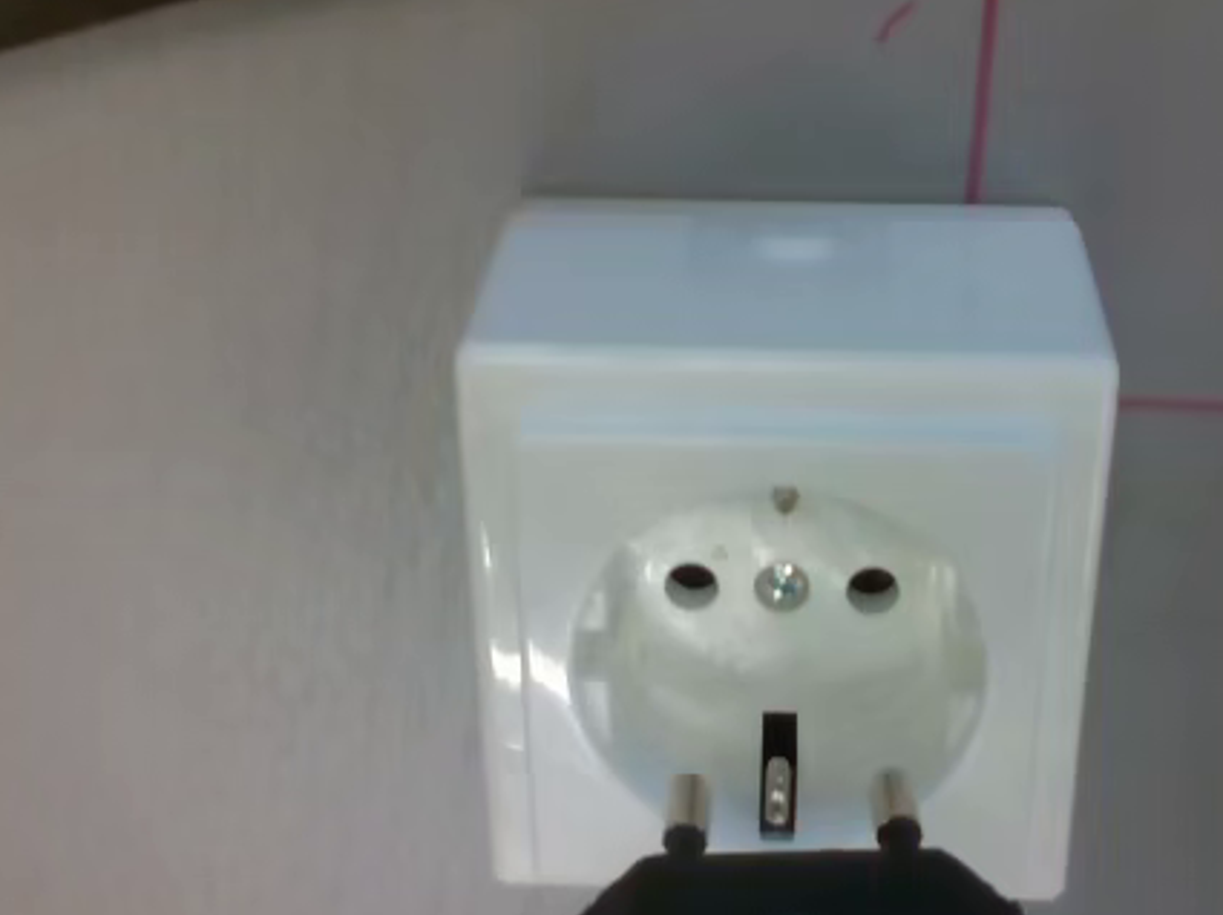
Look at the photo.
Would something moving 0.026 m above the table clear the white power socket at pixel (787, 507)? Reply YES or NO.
NO.
